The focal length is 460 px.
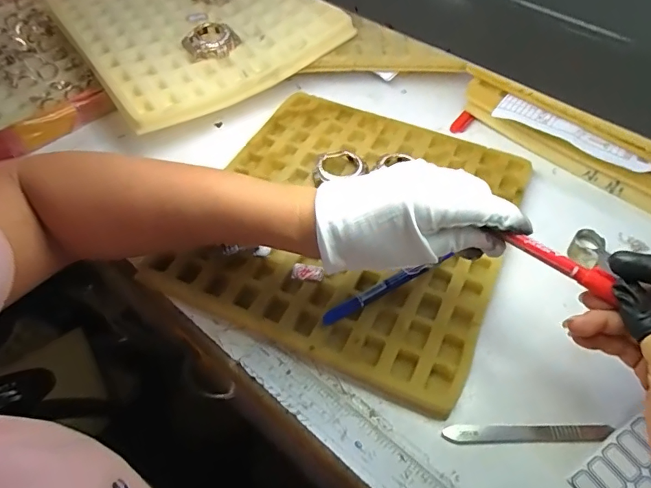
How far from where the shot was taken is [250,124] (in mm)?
510

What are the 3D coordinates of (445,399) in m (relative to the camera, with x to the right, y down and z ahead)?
(0.081, 0.105, 0.304)

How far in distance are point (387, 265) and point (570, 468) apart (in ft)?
0.576

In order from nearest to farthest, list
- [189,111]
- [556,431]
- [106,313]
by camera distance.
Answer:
1. [556,431]
2. [189,111]
3. [106,313]

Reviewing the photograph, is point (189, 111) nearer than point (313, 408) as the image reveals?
No

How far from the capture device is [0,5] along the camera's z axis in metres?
0.585

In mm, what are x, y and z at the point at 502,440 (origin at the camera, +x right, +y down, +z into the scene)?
(117, 130, 295)

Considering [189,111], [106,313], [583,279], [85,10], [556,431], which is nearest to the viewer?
[583,279]

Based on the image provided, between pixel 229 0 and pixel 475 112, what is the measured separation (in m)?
0.308

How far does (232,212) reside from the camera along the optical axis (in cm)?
29.5

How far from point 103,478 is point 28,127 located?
33.7cm

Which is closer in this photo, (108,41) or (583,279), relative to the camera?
(583,279)

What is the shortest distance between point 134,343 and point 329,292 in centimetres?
53.4

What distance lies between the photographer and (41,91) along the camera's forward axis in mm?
489

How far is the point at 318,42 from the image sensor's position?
1.611 ft

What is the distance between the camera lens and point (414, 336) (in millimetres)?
339

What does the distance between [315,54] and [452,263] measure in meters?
0.278

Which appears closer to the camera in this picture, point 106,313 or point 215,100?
point 215,100

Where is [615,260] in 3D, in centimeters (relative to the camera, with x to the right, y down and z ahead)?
(17.2, 1.0, 26.0)

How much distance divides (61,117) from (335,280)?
0.319 meters

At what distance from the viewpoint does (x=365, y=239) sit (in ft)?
0.892

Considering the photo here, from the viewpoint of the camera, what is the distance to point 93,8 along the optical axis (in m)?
0.511

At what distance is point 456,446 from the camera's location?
0.295 m
